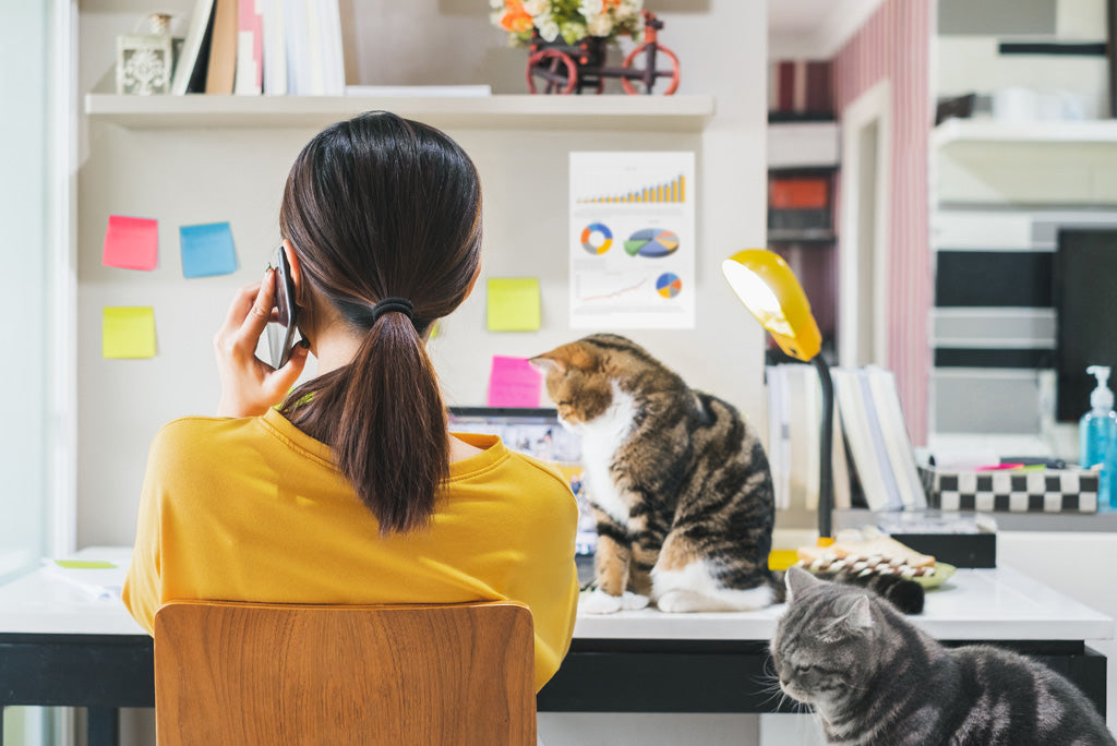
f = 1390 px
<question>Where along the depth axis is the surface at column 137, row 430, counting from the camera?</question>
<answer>approximately 2.01 m</answer>
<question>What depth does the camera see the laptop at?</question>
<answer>approximately 1.93 m</answer>
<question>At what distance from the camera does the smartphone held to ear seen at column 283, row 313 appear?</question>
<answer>approximately 1.28 m</answer>
